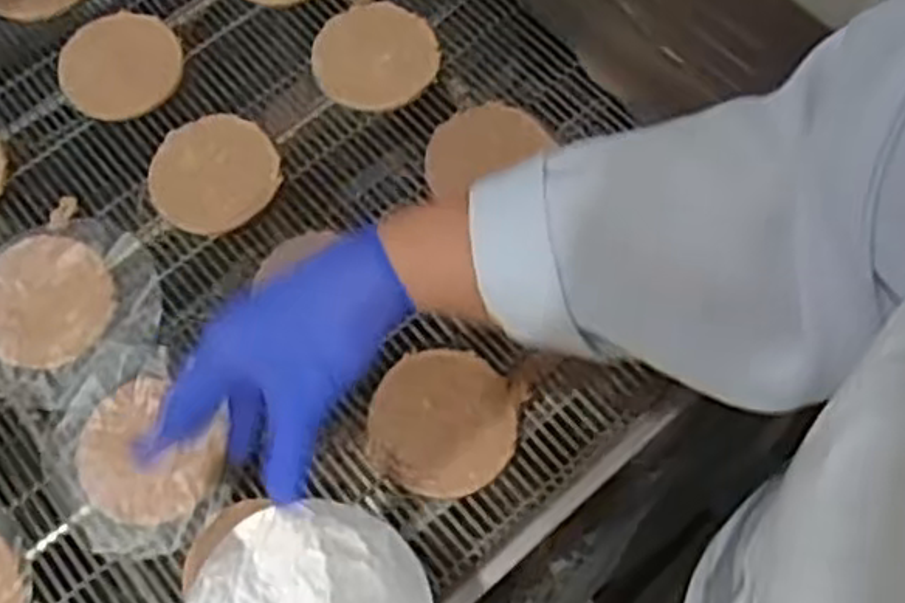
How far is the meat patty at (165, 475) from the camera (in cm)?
57.9
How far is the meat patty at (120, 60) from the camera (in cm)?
68.9
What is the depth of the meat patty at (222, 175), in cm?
66.0
